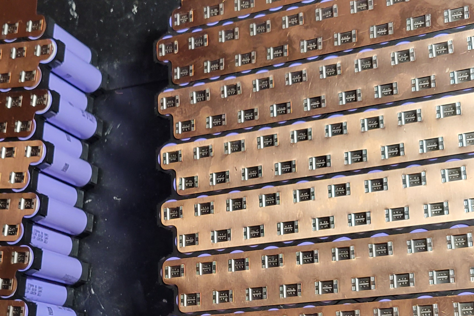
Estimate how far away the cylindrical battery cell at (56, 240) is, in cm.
64.3
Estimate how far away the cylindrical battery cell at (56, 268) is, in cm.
63.5
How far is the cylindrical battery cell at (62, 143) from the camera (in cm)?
64.3
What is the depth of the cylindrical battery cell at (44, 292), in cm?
63.7
